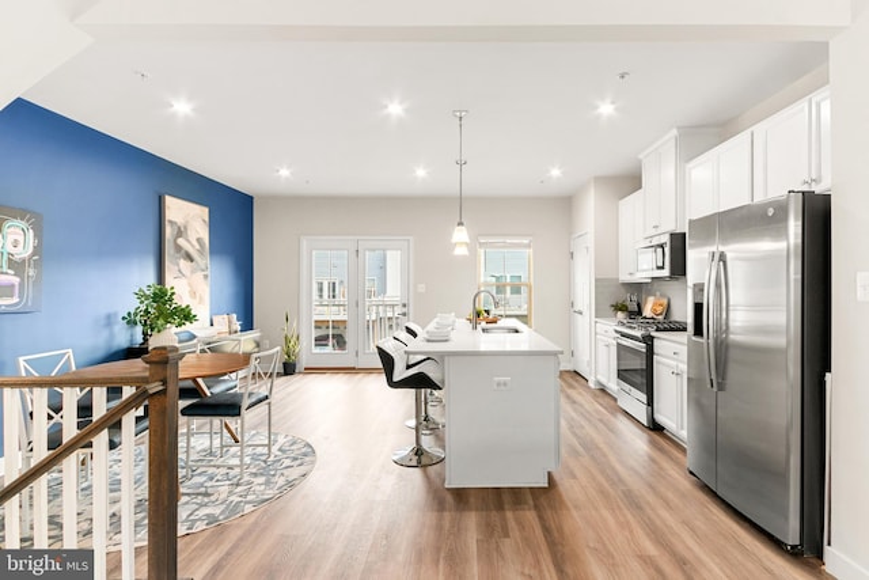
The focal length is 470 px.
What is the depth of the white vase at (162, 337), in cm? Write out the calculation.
Opposite edges: (147, 343), (178, 338)
Physical span ≈ 26.6 cm
Span in pixels = √((178 − 147)² + (343 − 338)²) = 31 px
Distance = focal length × physical span ÷ span in pixels = 470 × 26.6 ÷ 31 = 403.3 cm
